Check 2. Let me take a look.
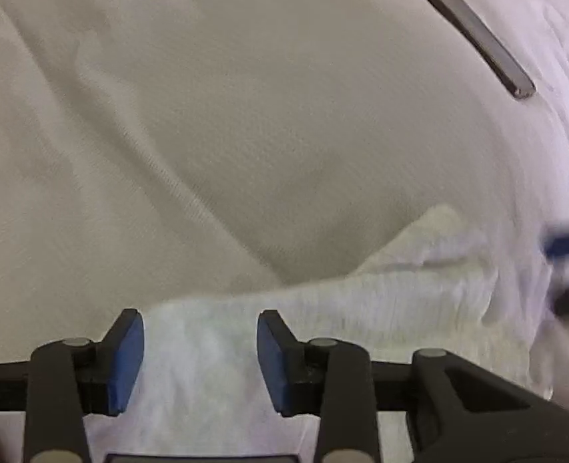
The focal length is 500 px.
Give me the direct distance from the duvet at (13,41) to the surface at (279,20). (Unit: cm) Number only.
14

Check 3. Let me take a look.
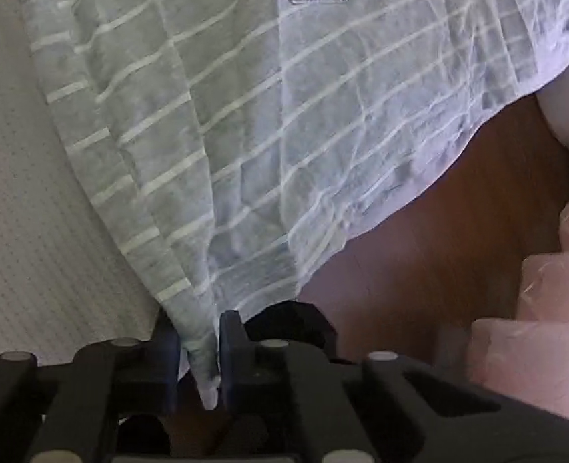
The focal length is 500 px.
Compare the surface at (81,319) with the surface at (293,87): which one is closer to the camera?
surface at (81,319)

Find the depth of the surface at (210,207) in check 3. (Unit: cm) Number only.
16

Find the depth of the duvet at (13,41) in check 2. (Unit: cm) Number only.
22

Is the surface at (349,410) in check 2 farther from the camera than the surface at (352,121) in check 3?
No

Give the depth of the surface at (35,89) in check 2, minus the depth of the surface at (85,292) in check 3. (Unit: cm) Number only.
6

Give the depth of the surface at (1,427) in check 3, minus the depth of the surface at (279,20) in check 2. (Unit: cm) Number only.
-19

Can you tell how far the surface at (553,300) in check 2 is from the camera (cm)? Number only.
26

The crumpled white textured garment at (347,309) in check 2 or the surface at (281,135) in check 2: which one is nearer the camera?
crumpled white textured garment at (347,309) in check 2

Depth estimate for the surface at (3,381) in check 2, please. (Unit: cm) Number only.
8

